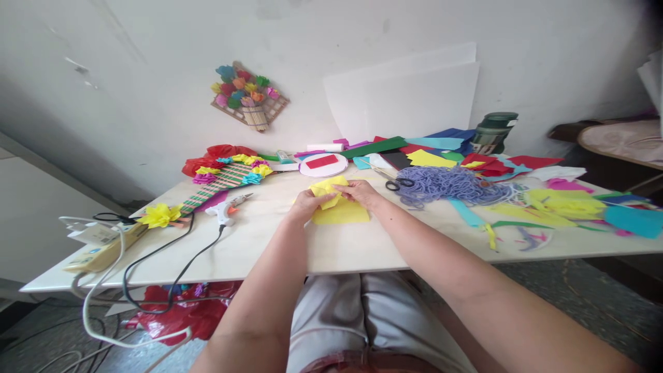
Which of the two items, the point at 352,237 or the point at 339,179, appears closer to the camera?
the point at 352,237

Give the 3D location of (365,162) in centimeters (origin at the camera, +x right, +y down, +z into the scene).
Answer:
(14.4, -11.0, 59.4)

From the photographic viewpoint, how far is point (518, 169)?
1.400ft

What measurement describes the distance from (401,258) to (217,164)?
0.66m

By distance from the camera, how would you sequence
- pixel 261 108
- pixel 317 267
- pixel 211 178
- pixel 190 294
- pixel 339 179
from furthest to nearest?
pixel 190 294 > pixel 261 108 > pixel 211 178 > pixel 339 179 > pixel 317 267

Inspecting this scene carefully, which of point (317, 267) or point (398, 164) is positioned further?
point (398, 164)

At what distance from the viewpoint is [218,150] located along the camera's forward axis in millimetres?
678

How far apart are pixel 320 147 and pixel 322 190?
16.55 inches

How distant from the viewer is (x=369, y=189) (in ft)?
1.12

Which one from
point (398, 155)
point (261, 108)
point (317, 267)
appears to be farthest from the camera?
point (261, 108)

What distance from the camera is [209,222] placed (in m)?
0.41

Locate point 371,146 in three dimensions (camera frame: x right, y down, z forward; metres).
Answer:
(0.179, -0.200, 0.642)

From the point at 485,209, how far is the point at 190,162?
94.1cm

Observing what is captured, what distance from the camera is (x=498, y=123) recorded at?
46.6 cm

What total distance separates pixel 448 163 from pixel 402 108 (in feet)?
1.10

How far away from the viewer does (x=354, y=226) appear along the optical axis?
34.3 centimetres

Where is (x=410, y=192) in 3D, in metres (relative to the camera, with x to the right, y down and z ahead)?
(0.217, 0.026, 0.415)

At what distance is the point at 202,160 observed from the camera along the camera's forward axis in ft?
2.13

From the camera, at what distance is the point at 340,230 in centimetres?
33.7

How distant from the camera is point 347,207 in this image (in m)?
0.40

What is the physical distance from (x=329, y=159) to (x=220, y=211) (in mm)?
415

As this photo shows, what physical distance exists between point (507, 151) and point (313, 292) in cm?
128.0

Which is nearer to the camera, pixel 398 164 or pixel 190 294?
pixel 398 164
